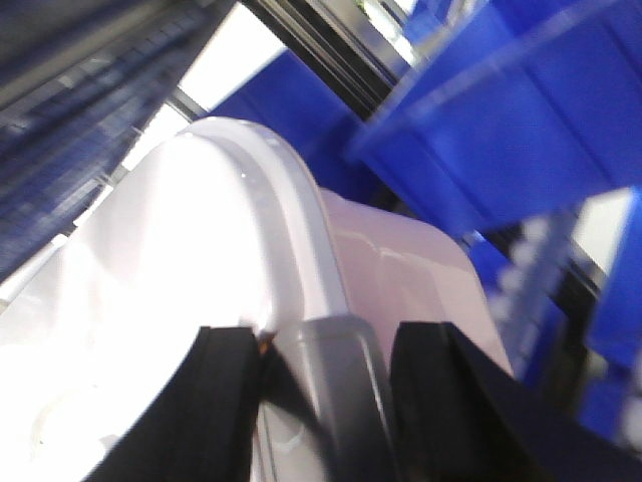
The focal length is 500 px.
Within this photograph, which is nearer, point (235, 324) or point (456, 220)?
point (235, 324)

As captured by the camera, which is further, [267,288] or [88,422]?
[88,422]

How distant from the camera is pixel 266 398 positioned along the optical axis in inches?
4.10

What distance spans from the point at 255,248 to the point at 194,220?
0.04m

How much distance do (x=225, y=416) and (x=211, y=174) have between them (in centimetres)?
8.7

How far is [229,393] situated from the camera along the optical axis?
8.6cm

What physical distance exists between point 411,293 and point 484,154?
38.2 centimetres

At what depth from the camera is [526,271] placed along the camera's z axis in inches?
24.71

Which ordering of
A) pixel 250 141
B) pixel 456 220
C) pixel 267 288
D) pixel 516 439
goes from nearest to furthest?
pixel 516 439, pixel 267 288, pixel 250 141, pixel 456 220

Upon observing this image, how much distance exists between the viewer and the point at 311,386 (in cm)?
9.8

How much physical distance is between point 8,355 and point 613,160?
457mm

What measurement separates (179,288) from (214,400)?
0.08 meters

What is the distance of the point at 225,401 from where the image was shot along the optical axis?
0.275ft

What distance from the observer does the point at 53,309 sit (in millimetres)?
208

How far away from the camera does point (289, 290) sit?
116mm

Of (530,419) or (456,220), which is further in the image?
(456,220)

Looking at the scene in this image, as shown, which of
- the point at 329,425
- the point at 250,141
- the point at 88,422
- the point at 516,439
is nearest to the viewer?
the point at 516,439

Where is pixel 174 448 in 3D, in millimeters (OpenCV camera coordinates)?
(-22, 33, 74)

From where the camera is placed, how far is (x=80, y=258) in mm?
196

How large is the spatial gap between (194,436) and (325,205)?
0.08 m

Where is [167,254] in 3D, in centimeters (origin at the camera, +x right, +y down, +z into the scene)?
(-5.1, 0.9, 16.6)

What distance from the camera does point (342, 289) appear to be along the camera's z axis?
0.382 ft

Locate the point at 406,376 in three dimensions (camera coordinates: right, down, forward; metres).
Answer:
(0.016, 0.028, 0.092)
